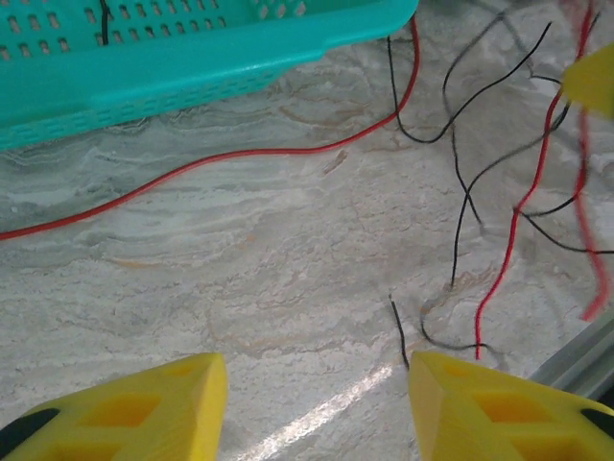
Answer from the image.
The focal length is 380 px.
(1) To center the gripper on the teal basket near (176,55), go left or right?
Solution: From the hand's current position, the teal basket near (176,55) is to the left.
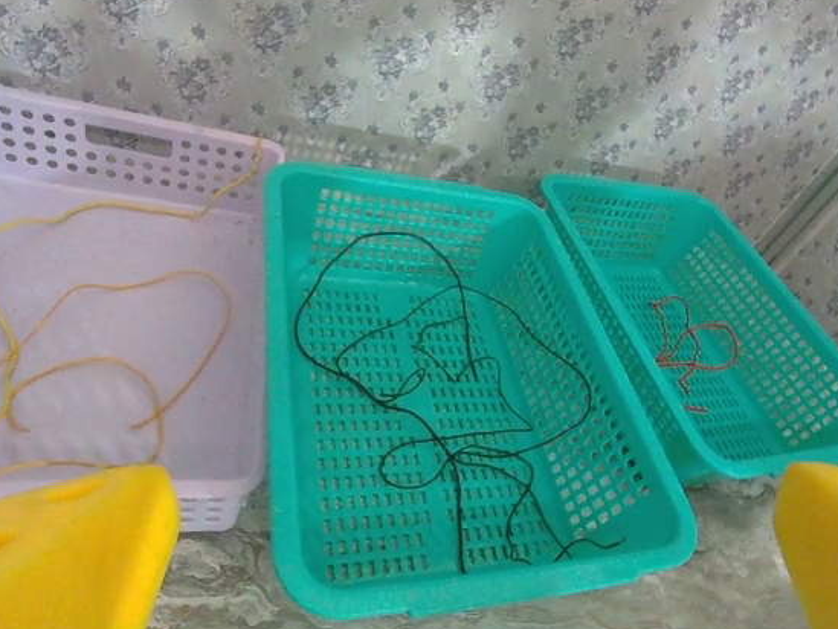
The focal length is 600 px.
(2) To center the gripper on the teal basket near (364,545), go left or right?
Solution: From the hand's current position, the teal basket near (364,545) is to the left.
